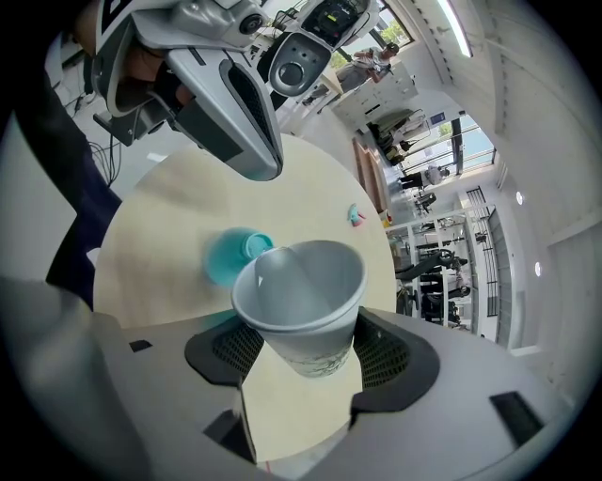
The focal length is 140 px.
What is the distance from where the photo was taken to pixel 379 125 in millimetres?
2994

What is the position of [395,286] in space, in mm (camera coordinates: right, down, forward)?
(478, 251, 682)

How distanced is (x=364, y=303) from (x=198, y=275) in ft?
1.56

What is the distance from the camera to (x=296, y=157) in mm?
367

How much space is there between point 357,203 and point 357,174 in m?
2.42

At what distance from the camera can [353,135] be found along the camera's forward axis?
116.21 inches

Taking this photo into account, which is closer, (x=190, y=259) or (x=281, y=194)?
(x=190, y=259)

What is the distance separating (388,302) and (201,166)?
2.638ft

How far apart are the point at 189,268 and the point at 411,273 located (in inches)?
64.71

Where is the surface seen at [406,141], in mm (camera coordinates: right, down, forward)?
(2988, -2980, 3240)

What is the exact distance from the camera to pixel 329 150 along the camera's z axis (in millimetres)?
2085

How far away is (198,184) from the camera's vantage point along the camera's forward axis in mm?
198

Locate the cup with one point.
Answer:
(301, 296)

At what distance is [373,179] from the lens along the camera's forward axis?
101.28 inches

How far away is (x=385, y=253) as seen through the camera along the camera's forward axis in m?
0.64

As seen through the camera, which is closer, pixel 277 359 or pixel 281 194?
pixel 277 359

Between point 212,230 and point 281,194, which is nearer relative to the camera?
point 212,230

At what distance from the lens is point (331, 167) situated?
1.539ft
